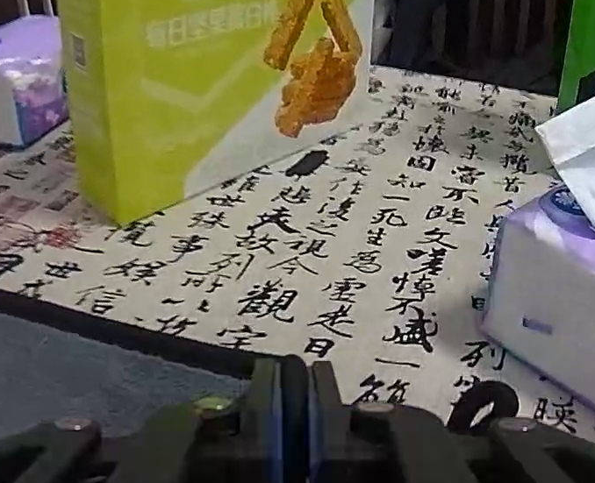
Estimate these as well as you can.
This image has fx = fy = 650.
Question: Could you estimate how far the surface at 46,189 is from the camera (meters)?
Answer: 0.386m

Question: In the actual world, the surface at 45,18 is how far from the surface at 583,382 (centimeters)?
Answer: 48.2cm

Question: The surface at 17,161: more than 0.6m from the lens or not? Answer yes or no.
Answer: no

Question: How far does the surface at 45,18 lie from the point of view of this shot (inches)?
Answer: 19.6in

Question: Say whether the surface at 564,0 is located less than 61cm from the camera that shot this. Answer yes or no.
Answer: no

